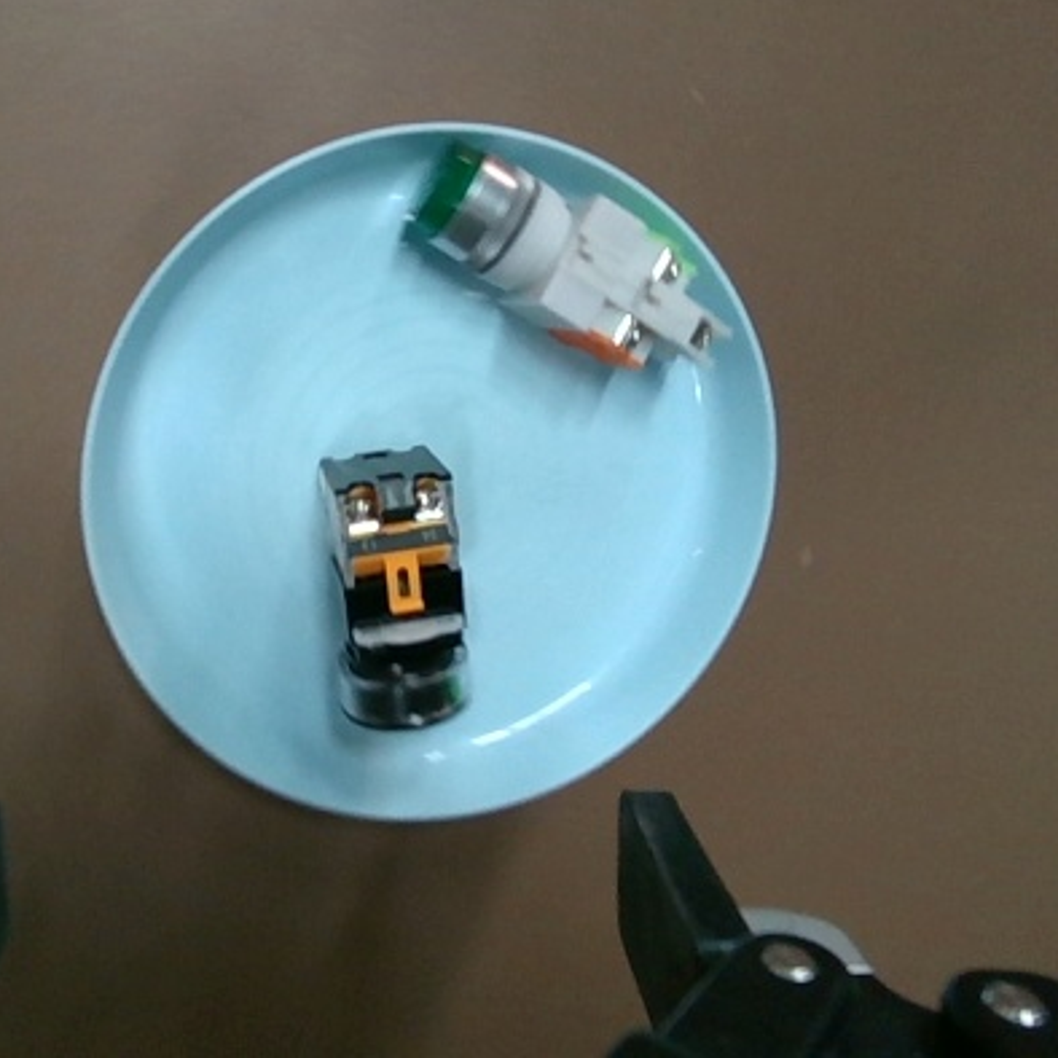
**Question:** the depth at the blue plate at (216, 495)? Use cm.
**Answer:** 27.5

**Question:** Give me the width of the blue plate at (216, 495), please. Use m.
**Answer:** 0.184

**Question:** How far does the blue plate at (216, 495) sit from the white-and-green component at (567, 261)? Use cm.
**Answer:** 10.8

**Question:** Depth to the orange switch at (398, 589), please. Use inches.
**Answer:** 9.9

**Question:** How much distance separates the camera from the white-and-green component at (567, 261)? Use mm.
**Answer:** 247

